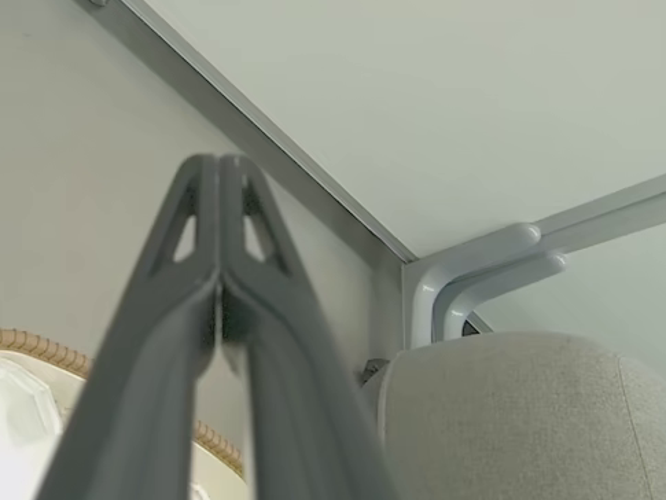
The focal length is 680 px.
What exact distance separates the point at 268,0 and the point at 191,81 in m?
0.20

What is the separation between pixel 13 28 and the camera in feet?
1.95

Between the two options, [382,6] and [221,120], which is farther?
[221,120]

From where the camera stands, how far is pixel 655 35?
26.02 inches

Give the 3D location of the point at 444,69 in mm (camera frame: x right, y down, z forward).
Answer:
(115, -187, 702)

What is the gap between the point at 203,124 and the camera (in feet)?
2.62

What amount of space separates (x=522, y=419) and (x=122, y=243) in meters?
0.38

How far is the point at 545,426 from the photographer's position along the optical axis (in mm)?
601

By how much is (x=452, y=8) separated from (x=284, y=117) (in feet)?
0.73

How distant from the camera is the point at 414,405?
2.217 ft

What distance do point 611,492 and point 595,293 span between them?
1.528 feet

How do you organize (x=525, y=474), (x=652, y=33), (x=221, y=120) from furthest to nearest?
1. (x=221, y=120)
2. (x=652, y=33)
3. (x=525, y=474)

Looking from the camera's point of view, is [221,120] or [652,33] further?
[221,120]

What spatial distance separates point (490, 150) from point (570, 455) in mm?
339

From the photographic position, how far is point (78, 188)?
60.9 cm

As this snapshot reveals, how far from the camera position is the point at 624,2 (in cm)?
63.4

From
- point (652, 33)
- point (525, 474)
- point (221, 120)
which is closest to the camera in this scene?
point (525, 474)

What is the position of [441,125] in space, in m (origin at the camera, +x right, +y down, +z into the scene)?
(0.120, -0.139, 0.764)

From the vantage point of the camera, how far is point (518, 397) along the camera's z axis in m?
0.62

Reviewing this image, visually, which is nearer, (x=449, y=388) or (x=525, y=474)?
(x=525, y=474)

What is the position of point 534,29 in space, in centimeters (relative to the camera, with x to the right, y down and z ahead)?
(19.3, -21.2, 66.0)

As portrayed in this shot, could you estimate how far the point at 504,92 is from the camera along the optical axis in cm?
72.2

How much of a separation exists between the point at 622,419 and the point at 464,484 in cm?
13.2
